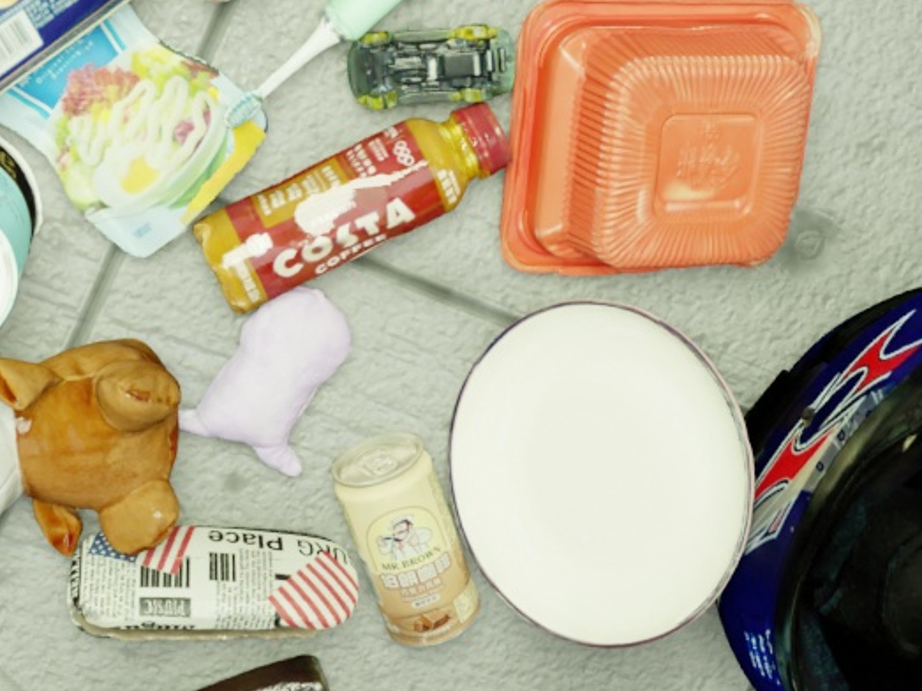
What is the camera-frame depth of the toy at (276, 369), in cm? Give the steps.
Edges: (308, 286), (240, 443)
Actual size across the line of sight: about 9.6 cm
Size in pixels = sqrt((308 - 240)^2 + (443 - 286)^2) = 171 px
Focal length: about 1620 px
Depth = focal length * actual size / size in pixels = 1620 * 9.6 / 171 = 90.9 cm
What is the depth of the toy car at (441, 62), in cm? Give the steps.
Edges: (346, 72), (513, 61)
Actual size across the line of sight: about 9.1 cm
Size in pixels = sqrt((513 - 346)^2 + (72 - 61)^2) = 167 px
Depth = focal length * actual size / size in pixels = 1620 * 9.1 / 167 = 88.3 cm
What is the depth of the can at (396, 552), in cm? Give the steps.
Edges: (369, 438), (445, 641)
Actual size across the line of sight: about 12.6 cm
Size in pixels = sqrt((445 - 369)^2 + (641 - 438)^2) = 217 px
Depth = focal length * actual size / size in pixels = 1620 * 12.6 / 217 = 94.1 cm
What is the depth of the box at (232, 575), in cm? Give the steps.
Edges: (68, 582), (359, 582)
Actual size across the line of sight: about 16.4 cm
Size in pixels = 359 - 68 = 291 px
Depth = focal length * actual size / size in pixels = 1620 * 16.4 / 291 = 91.3 cm
